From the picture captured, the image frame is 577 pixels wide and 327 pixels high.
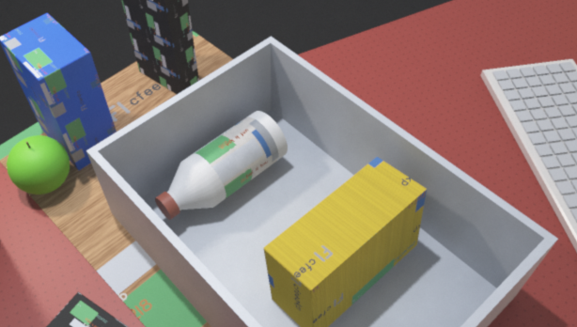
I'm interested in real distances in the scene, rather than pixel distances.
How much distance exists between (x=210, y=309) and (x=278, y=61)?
1.015 feet

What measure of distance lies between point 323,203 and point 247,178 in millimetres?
130

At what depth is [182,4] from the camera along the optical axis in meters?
0.710

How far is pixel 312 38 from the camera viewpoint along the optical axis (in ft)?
6.009

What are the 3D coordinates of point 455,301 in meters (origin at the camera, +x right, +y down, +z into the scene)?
(0.174, 0.144, 0.632)

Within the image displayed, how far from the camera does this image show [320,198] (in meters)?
0.708

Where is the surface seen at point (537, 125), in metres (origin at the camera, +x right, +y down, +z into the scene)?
(0.315, -0.049, 0.772)

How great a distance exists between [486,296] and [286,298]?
8.49 inches

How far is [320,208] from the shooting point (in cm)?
58.4

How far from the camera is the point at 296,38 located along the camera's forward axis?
182.8cm

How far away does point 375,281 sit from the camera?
631 mm

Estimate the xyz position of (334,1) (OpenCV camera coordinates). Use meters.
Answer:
(0.149, -0.532, 1.943)

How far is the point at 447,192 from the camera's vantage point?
2.006 ft

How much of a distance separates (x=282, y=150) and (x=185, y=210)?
0.135m

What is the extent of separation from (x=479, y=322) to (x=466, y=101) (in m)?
0.396

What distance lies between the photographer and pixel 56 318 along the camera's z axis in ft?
1.484

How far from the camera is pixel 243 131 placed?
0.686 meters
